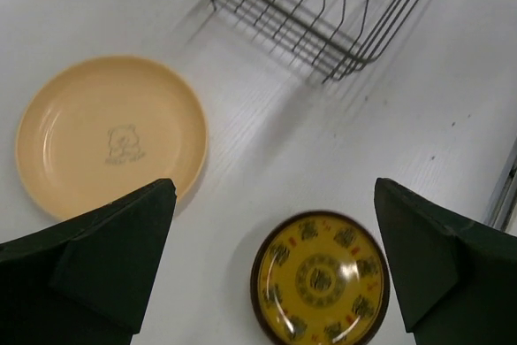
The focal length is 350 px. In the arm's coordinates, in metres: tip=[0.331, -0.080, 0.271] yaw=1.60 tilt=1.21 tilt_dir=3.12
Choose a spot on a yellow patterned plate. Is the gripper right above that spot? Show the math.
Yellow patterned plate: at (319, 281)
Where the gripper would land: (252, 234)
Gap right in the picture ≈ 0.073 m
Gap up in the picture ≈ -0.051 m
Picture right, in the arm's axes = (cos(yaw), sin(yaw)) = (cos(1.60), sin(1.60)) = (-0.029, 1.000)
Picture up, in the arm's axes = (-sin(yaw), cos(yaw)) = (-1.000, -0.029)
Move = gap right · picture right + gap up · picture up = 0.073 · (-0.029, 1.000) + (-0.051) · (-1.000, -0.029) = (0.049, 0.074) m
Goal = tip + move = (0.331, -0.080) + (0.049, 0.074) = (0.380, -0.006) m
Distance to move = √(0.049² + 0.074²) = 0.089 m
Lined up (within 0.02 m)? 0.089 ≥ 0.02, so no
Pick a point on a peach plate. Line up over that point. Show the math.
Peach plate: at (110, 134)
Where the gripper would land: (252, 234)
Gap right in the picture ≈ -0.166 m
Gap up in the picture ≈ 0.109 m
Picture right, in the arm's axes = (cos(yaw), sin(yaw)) = (cos(1.60), sin(1.60)) = (-0.029, 1.000)
Picture up, in the arm's axes = (-sin(yaw), cos(yaw)) = (-1.000, -0.029)
Move = gap right · picture right + gap up · picture up = -0.166 · (-0.029, 1.000) + 0.109 · (-1.000, -0.029) = (-0.104, -0.169) m
Goal = tip + move = (0.331, -0.080) + (-0.104, -0.169) = (0.227, -0.249) m
Distance to move = √((-0.104)² + (-0.169)²) = 0.198 m
Lined up to begin with (within 0.02 m)? 0.198 ≥ 0.02, so no
